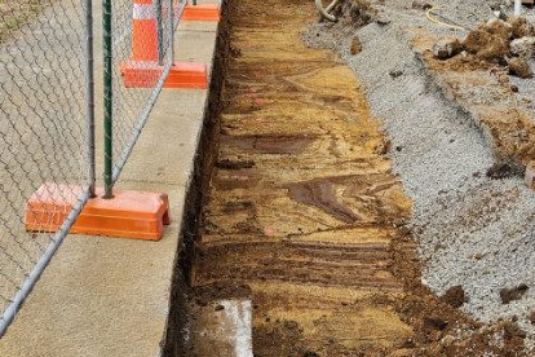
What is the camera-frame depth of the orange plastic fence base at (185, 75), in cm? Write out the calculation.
Opposite edges: (165, 78), (207, 79)
True size across the line of sight ~ 33.3 cm
Size in the image = sqrt((207 - 165)**2 + (79 - 78)**2) = 42 px
Focal length ~ 770 px
Depth = focal length * true size / size in the image = 770 * 33.3 / 42 = 610.5 cm
